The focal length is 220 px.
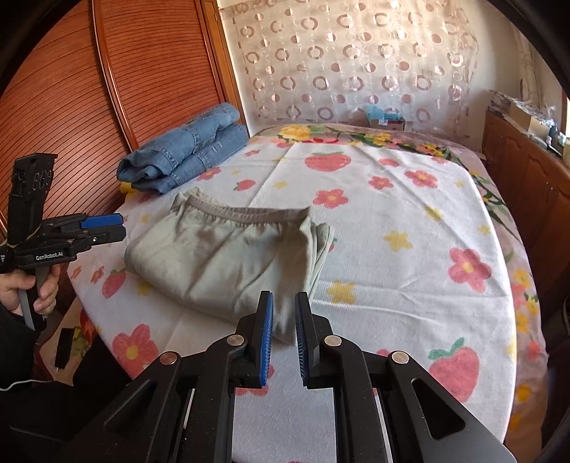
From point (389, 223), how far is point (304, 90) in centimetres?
203.9

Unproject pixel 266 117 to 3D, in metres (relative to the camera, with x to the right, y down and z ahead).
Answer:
(-0.175, -1.323, 2.066)

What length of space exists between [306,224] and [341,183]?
134 millimetres

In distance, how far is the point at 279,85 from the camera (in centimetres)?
175.2

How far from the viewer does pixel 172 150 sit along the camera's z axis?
33.0 cm

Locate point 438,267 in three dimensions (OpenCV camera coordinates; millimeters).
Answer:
(157, 25, 182)

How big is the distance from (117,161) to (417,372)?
41.85 inches

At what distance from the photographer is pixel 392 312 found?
0.162m

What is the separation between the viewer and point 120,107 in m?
0.597

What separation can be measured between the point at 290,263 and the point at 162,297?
143 millimetres

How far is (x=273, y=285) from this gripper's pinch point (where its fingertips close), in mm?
55

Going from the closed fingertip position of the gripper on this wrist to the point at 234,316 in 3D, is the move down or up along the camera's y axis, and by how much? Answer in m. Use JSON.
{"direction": "down", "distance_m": 0.024}

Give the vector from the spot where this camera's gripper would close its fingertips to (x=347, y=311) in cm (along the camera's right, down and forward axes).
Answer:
(5.2, 2.0, 4.0)

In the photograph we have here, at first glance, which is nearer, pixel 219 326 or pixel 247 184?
pixel 219 326

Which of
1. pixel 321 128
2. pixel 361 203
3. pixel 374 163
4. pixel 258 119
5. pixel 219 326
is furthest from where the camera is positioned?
pixel 258 119

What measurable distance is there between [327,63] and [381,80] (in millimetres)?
490

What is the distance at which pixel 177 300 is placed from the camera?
19.1 centimetres

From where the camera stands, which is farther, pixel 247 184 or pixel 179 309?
pixel 247 184

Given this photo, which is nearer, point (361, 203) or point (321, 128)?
point (361, 203)

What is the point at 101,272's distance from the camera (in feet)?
0.833

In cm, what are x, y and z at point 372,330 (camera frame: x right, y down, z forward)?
(7.1, 6.9, 15.4)

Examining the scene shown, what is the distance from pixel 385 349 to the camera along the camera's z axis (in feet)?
0.462

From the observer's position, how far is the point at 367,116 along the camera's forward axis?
1.608 m

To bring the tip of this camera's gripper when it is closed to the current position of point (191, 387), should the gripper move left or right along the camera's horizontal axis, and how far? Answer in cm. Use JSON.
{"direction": "left", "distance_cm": 3.4}

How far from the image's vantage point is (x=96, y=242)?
196 millimetres

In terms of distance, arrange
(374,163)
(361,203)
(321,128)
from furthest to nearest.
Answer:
(321,128) → (374,163) → (361,203)

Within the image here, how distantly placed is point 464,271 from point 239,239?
24.4 centimetres
